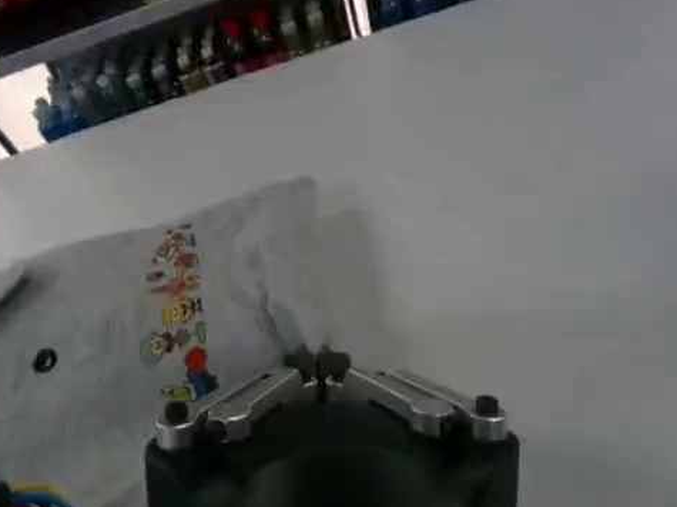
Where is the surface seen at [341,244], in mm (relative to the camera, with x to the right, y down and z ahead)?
(1, -6, 299)

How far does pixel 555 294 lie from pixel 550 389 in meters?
0.05

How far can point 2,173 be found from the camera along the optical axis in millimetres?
498

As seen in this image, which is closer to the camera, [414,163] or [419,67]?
[414,163]

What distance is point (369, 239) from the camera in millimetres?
295

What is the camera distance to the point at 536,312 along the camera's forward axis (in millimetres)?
236

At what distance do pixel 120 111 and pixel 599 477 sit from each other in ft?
4.52

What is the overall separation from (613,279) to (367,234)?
0.438 feet

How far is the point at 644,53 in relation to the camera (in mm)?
363

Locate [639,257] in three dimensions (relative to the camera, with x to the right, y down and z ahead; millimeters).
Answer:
(150, 2, 246)

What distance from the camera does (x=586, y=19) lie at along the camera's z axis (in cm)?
41.7

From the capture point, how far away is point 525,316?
0.774 feet

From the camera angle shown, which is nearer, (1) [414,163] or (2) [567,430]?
(2) [567,430]

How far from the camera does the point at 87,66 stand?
134.1 centimetres

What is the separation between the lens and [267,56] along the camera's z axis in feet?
4.01

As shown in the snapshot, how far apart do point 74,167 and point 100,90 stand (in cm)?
92.0

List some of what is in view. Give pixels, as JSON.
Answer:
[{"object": "T-shirt", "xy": [99, 346]}]

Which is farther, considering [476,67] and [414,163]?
[476,67]
